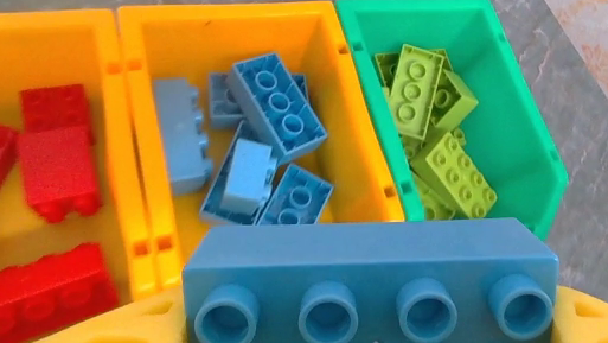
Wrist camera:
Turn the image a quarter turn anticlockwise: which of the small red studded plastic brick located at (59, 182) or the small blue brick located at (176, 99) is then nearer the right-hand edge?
the small red studded plastic brick
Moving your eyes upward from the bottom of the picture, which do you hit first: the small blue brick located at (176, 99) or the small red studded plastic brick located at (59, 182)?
the small red studded plastic brick
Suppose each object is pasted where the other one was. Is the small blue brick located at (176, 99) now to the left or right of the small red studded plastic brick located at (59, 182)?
left
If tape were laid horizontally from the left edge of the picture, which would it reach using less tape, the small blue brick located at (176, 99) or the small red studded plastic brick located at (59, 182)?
the small red studded plastic brick
